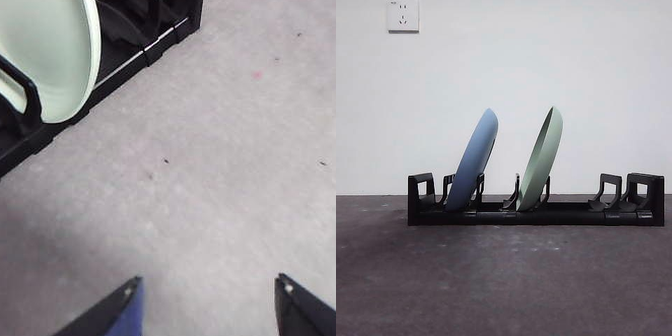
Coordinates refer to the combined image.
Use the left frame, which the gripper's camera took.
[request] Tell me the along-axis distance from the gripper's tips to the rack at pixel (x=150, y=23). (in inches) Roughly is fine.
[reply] 17 in
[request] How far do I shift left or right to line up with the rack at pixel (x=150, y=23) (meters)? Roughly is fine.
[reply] 0.06 m left
